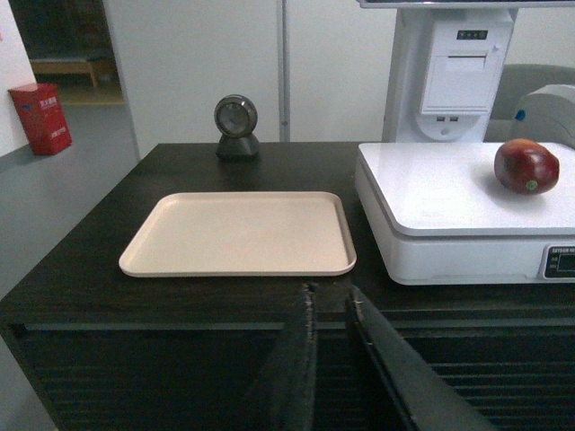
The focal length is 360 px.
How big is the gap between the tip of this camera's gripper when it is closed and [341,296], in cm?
32.6

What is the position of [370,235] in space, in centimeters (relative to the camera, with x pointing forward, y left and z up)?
(52.5, -10.8, -1.8)

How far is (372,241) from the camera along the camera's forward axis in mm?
513

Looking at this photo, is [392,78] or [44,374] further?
[392,78]

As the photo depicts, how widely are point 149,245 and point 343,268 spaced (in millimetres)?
274

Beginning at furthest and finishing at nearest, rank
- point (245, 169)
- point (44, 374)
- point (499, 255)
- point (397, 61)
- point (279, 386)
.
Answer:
point (245, 169), point (397, 61), point (44, 374), point (499, 255), point (279, 386)

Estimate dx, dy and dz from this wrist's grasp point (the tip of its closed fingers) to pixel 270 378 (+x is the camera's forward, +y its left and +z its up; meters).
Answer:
(-0.032, 0.013, -0.007)

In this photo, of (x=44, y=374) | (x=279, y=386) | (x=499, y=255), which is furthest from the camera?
(x=44, y=374)

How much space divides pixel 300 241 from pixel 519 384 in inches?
12.74

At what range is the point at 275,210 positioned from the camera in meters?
0.597

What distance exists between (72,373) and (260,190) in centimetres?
39.3

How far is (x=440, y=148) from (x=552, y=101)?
24.3cm

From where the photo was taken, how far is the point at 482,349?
408 millimetres

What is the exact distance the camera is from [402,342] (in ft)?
0.254

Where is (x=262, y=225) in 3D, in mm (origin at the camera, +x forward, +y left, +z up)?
(555, 50, -4)

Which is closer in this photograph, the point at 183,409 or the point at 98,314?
the point at 98,314

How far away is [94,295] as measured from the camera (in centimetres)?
42.7

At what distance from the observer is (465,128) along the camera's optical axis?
672mm

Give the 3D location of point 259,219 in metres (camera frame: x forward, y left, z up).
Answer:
(0.572, 0.057, 0.006)

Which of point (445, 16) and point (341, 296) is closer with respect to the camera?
point (341, 296)

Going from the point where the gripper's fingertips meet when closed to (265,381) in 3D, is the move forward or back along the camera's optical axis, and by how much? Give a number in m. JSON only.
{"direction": "back", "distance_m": 0.032}

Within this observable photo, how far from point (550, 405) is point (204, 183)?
0.630 meters

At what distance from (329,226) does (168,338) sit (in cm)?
26.9

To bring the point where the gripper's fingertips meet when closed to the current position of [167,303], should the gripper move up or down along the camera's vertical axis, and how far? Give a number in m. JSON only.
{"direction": "down", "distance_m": 0.070}

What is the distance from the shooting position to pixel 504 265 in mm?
395

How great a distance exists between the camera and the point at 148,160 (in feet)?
2.606

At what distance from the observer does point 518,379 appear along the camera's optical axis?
432 millimetres
